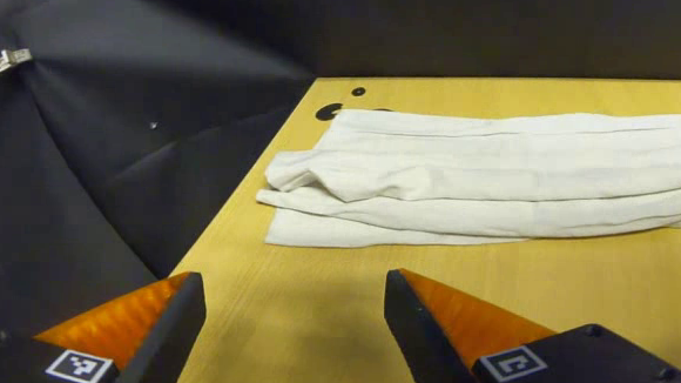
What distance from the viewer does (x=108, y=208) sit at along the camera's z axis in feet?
1.931

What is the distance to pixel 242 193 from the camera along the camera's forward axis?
16.81 inches

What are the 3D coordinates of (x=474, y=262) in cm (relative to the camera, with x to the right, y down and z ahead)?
(11.9, 7.6, 31.7)

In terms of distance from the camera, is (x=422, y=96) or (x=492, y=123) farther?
(x=422, y=96)

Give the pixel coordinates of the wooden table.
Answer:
[658, 290]

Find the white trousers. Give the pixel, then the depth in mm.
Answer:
(528, 173), 381 mm

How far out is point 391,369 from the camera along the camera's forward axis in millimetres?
250

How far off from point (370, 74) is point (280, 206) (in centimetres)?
32.1

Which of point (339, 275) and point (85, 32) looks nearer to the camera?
point (339, 275)

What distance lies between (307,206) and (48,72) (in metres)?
0.479

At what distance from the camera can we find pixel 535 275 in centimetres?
29.2

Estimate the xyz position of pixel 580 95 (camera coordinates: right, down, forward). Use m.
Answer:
(0.374, -0.138, 0.475)

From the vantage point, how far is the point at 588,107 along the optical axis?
452 mm

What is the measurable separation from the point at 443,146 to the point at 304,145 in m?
0.180

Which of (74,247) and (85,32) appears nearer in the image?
(85,32)

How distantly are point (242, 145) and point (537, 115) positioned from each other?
0.494 metres

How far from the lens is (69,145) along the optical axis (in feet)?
1.669

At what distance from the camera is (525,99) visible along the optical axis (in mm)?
492

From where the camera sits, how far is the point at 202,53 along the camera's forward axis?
53.8 centimetres
